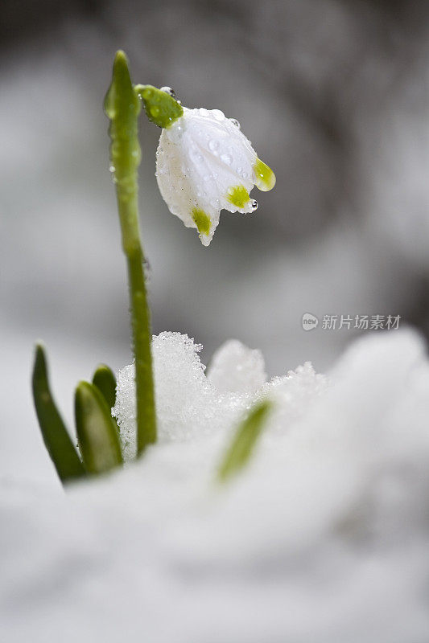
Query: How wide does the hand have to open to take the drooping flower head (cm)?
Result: 2.1
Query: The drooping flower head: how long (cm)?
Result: 3.1
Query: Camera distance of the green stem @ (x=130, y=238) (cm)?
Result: 20.5
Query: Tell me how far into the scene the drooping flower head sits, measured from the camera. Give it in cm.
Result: 21.9
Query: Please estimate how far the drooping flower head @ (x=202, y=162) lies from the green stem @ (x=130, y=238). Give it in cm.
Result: 2.6
